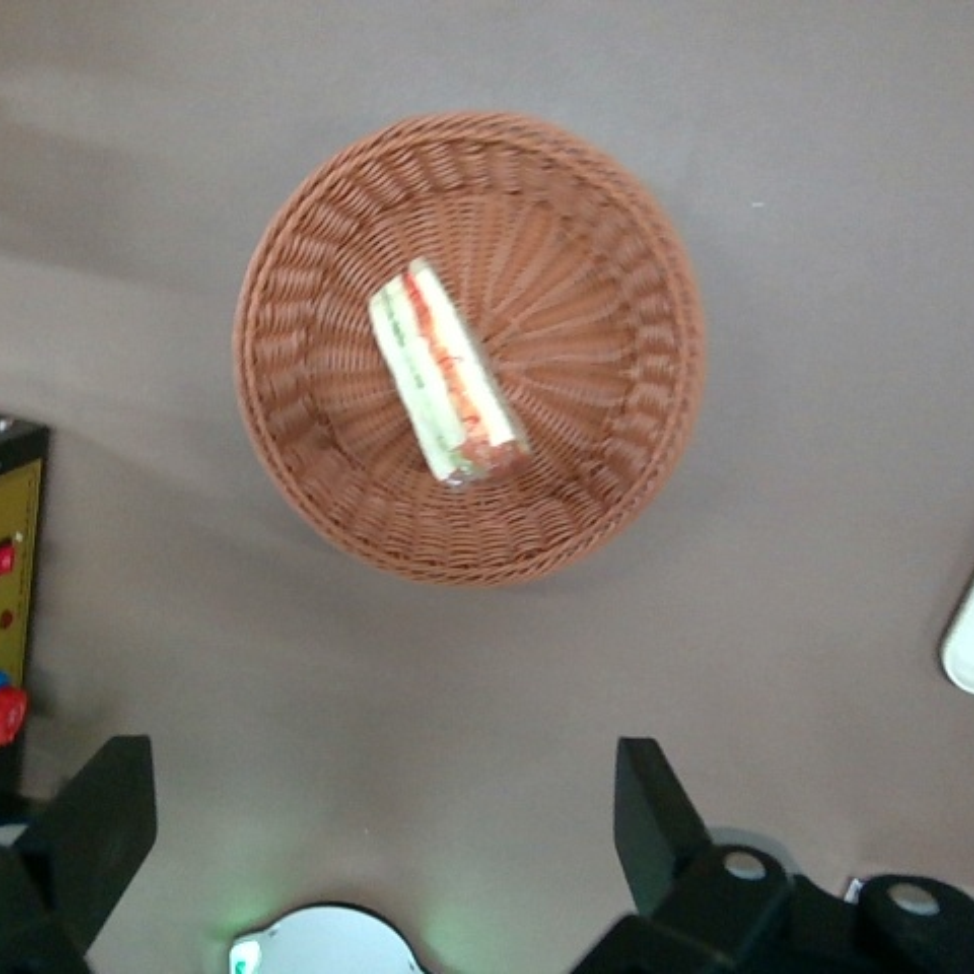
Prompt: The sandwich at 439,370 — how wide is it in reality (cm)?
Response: 5.3 centimetres

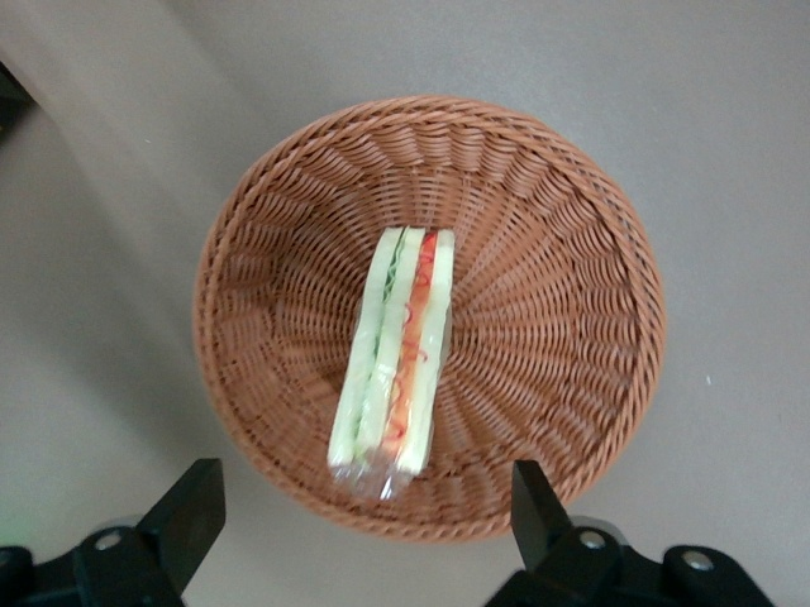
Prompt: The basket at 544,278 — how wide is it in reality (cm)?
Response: 28.9 centimetres

